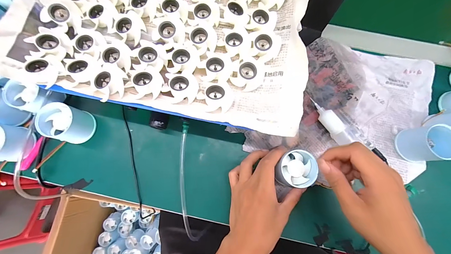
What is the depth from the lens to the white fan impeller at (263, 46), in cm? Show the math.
Edge pixels: (250, 48), (280, 47)
True size parallel to the image plane ≈ 3.9 cm
Apparent size = sqrt((280 - 250)^2 + (48 - 47)^2) = 30 px
Focal length ≈ 190 px
Distance = focal length * true size / apparent size = 190 * 3.9 / 30 = 24.7 cm
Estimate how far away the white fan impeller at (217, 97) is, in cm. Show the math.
Edge pixels: (196, 97), (234, 97)
True size parallel to the image plane ≈ 4.6 cm
Apparent size = 234 - 196 = 38 px
Distance = focal length * true size / apparent size = 190 * 4.6 / 38 = 23.0 cm
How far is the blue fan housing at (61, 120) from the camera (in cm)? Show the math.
Edge pixels: (35, 115), (95, 130)
True size parallel to the image plane ≈ 9.6 cm
Apparent size = sqrt((95 - 35)^2 + (130 - 115)^2) = 62 px
Distance = focal length * true size / apparent size = 190 * 9.6 / 62 = 29.4 cm
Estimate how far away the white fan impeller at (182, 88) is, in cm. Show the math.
Edge pixels: (162, 88), (199, 88)
True size parallel to the image plane ≈ 4.6 cm
Apparent size = 199 - 162 = 37 px
Distance = focal length * true size / apparent size = 190 * 4.6 / 37 = 23.6 cm
